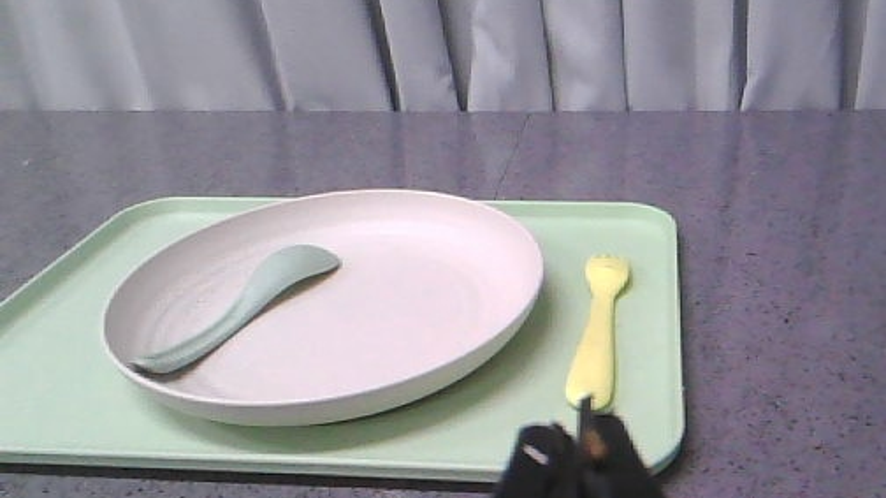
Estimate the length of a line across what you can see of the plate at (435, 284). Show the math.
Actual size ≈ 21.4 cm
Edge pixels: (104, 339), (541, 277)
Size in pixels = sqrt((541 - 104)^2 + (339 - 277)^2) = 441 px
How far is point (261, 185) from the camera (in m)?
0.658
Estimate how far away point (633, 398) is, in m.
0.403
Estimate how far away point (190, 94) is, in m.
0.837
